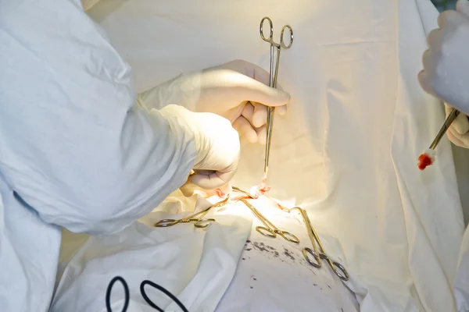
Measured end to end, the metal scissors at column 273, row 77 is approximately 19.4 centimeters.
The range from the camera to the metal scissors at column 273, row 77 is 90.0 centimeters.
